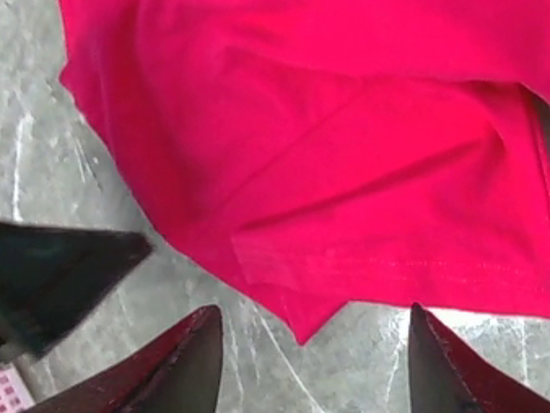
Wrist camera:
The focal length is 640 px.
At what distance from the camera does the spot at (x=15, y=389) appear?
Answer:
Depth: 551 millimetres.
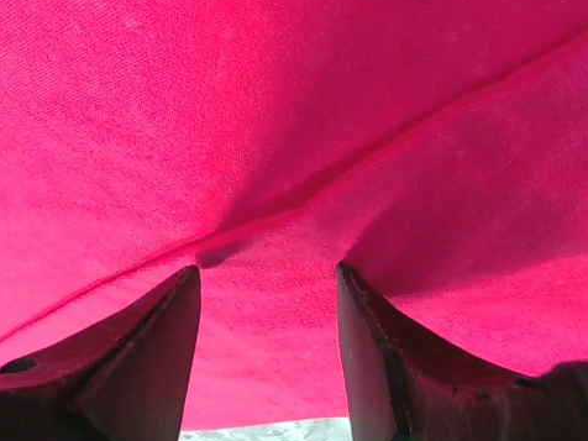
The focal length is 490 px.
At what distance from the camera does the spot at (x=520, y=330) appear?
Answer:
Depth: 152 millimetres.
